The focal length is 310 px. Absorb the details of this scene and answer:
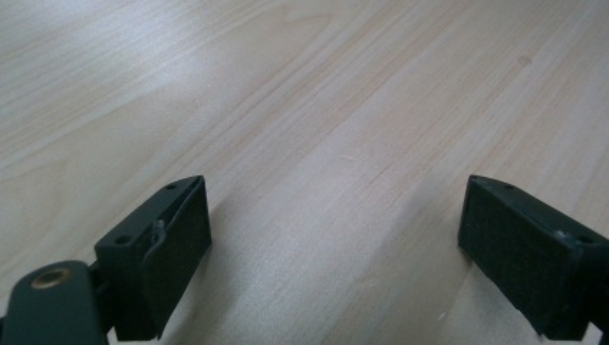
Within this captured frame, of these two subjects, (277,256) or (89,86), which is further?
(89,86)

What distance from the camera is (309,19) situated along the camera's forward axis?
0.157 metres

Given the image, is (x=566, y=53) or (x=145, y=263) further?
(x=566, y=53)

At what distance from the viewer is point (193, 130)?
126 millimetres

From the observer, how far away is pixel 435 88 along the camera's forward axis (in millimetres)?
137

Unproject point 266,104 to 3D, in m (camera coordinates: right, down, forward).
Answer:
(-0.016, -0.029, 0.132)

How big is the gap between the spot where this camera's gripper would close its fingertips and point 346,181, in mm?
8

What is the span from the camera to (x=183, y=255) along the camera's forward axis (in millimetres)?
76

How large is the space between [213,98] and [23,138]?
76 millimetres

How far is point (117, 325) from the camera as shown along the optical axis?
0.063 m

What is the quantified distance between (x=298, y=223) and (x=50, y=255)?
0.271ft

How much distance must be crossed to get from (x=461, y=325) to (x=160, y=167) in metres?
0.116

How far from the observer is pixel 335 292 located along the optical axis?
3.86 inches

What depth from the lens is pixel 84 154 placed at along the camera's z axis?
0.394ft

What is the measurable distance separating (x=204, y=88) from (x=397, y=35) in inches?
3.77

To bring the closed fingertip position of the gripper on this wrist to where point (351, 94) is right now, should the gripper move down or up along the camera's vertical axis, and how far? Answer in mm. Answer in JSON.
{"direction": "up", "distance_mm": 41}

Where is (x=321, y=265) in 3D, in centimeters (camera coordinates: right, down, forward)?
(0.5, 3.0, 10.2)

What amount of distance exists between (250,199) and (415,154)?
0.065 meters

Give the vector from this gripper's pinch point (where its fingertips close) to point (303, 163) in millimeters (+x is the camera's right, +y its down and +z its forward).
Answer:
(-10, -11, 6)

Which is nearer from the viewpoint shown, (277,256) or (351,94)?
(277,256)

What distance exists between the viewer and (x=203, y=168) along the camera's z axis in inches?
4.64

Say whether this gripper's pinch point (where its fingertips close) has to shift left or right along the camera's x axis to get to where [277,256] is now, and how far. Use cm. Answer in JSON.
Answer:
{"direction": "left", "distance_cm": 1.8}

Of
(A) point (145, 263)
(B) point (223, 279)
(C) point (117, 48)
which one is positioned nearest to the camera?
(A) point (145, 263)

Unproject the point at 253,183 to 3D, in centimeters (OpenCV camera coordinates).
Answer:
(-1.9, 0.4, 11.5)

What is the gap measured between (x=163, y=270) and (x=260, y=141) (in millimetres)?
67

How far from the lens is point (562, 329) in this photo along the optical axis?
63 millimetres

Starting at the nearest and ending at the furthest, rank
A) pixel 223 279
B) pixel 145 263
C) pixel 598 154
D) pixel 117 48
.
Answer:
1. pixel 145 263
2. pixel 223 279
3. pixel 598 154
4. pixel 117 48
